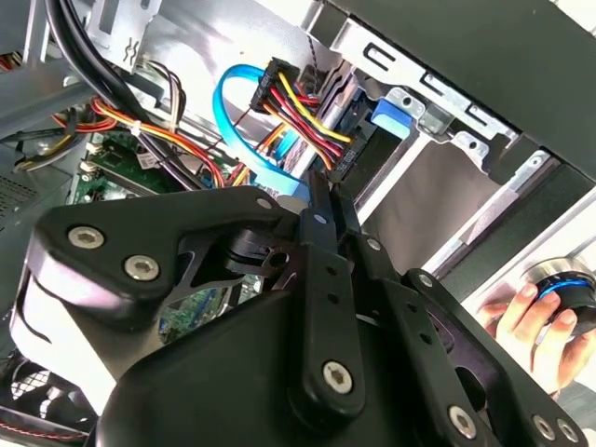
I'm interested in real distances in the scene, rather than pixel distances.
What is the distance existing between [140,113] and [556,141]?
0.217 meters

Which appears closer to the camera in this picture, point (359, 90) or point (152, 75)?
point (359, 90)

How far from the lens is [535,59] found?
125mm

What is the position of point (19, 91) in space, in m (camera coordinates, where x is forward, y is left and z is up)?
(0.199, 0.152, 0.071)

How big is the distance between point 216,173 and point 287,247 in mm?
162

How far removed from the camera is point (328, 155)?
0.541 feet

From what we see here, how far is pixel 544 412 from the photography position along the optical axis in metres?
0.082

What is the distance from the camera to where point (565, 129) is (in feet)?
0.451

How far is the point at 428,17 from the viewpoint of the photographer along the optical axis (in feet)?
0.396

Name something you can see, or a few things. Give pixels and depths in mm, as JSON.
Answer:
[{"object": "black connector", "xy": [352, 154], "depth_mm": 160}]

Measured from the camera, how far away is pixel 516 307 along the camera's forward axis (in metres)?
0.370

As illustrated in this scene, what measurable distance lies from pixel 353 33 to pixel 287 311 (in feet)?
0.327

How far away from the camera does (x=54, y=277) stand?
69 millimetres

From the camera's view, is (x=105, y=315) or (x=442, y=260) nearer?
(x=105, y=315)

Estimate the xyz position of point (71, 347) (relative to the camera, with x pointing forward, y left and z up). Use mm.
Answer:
(71, 44, -25)

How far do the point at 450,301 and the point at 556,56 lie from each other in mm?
92

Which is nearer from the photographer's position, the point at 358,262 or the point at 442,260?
the point at 358,262

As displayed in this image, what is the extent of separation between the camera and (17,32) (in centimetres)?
24.3
